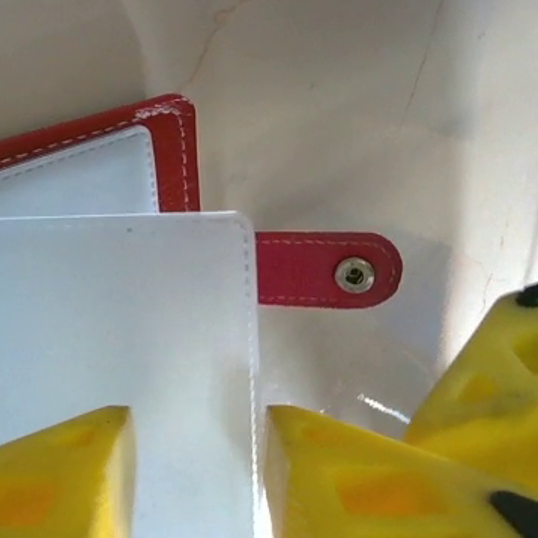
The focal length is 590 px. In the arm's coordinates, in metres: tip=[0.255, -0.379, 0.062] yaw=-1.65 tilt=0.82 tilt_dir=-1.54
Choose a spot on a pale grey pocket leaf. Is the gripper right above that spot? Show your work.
Pale grey pocket leaf: pixel (38, 322)
Going straight down, the gripper lands at: (50, 339)
Error right in the image ~ -0.013 m
Error up in the image ~ 0.018 m
Image right, in the arm's axes = (cos(yaw), sin(yaw)) = (cos(-1.65), sin(-1.65)) = (-0.079, -0.997)
Image up, in the arm's axes = (-sin(yaw), cos(yaw)) = (0.997, -0.079)
Move = error right * image right + error up * image up = -0.013 * (-0.079, -0.997) + 0.018 * (0.997, -0.079) = (0.019, 0.012) m
Target = tip + move = (0.255, -0.379) + (0.019, 0.012) = (0.274, -0.367) m
Distance to move = sqrt(0.019**2 + 0.012**2) = 0.022 m
Lined up (within 0.02 m)? 0.022 >= 0.02, so no
